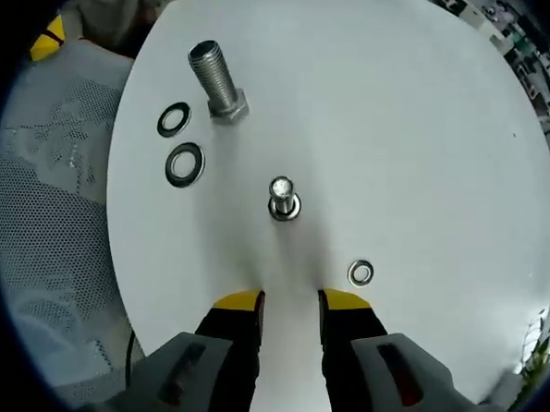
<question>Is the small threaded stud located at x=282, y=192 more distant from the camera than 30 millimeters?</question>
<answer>yes</answer>
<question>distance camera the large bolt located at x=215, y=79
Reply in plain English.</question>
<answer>The camera is 95 millimeters from the large bolt located at x=215, y=79.</answer>
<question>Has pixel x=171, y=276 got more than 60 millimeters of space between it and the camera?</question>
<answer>yes</answer>
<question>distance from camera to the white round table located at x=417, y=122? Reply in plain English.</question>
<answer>About 130 millimeters from the camera.</answer>
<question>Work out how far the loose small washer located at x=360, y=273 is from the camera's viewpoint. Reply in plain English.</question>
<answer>Roughly 120 millimeters.</answer>
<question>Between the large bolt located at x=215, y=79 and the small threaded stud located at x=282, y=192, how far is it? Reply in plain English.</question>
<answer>Just about 84 millimeters.</answer>
